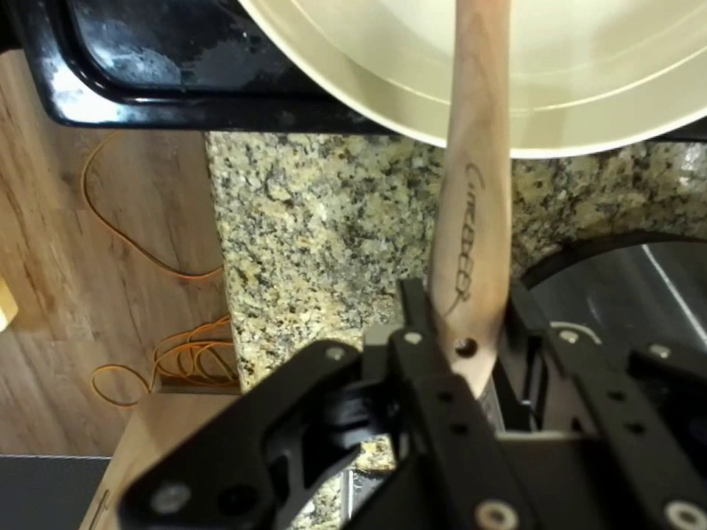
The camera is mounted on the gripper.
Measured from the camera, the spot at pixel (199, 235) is 1457 mm away.
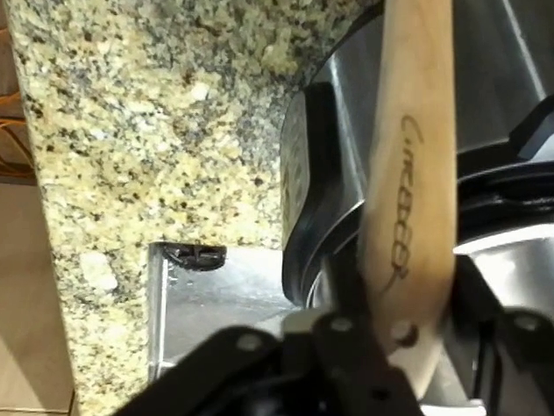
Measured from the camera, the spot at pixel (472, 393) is 141 mm away.
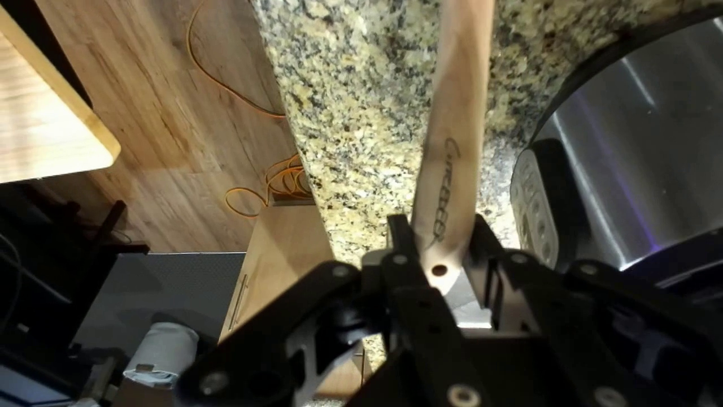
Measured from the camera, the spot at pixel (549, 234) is 251 mm away.
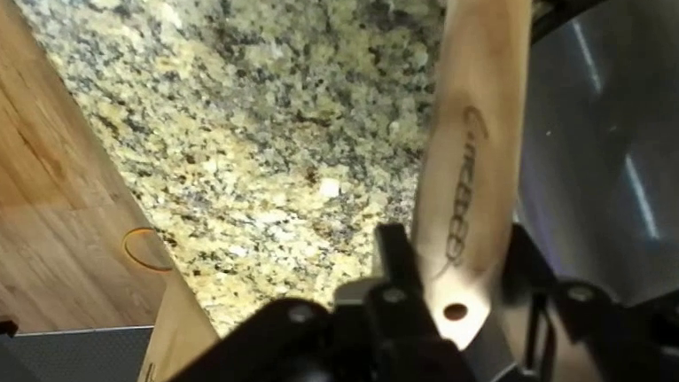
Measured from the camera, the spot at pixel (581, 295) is 128 mm away.
